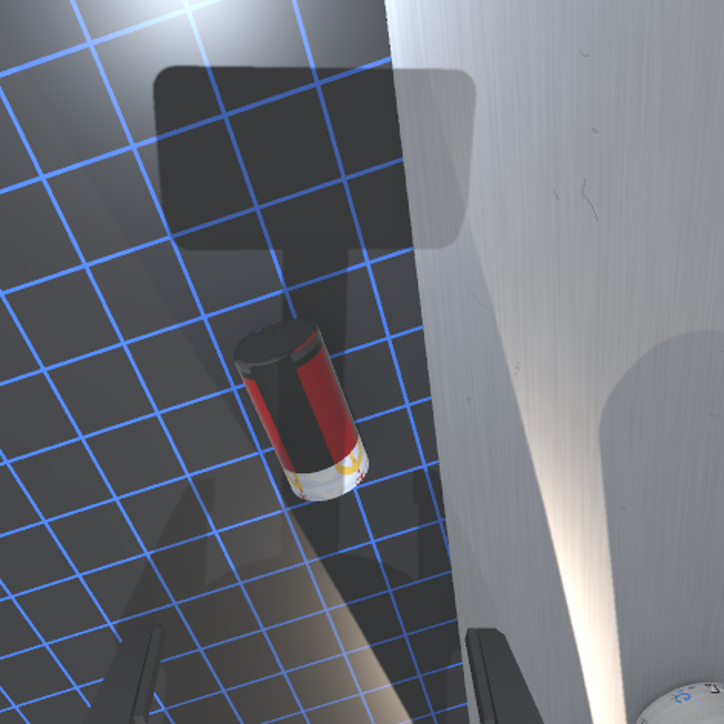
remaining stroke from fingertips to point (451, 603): 3 in.
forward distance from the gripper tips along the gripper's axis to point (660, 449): 4 in.
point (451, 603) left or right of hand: Right.
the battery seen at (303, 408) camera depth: 7 in.
